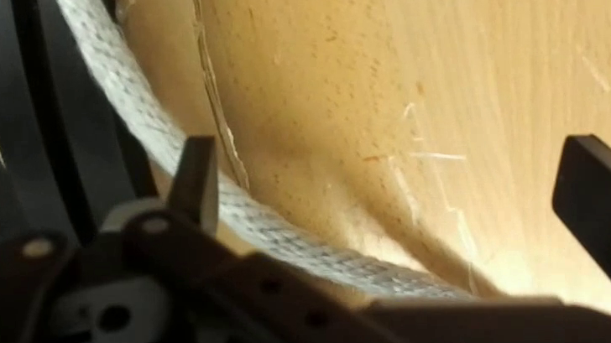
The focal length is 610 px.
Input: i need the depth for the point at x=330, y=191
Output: ~336 millimeters
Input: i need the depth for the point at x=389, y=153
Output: ~320 millimeters
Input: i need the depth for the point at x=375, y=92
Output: ~308 millimeters
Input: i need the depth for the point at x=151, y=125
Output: ~236 millimeters
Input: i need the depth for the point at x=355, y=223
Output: ~341 millimeters
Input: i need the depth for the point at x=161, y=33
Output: ~260 millimeters
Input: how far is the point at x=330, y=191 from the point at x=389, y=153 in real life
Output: ~39 millimeters
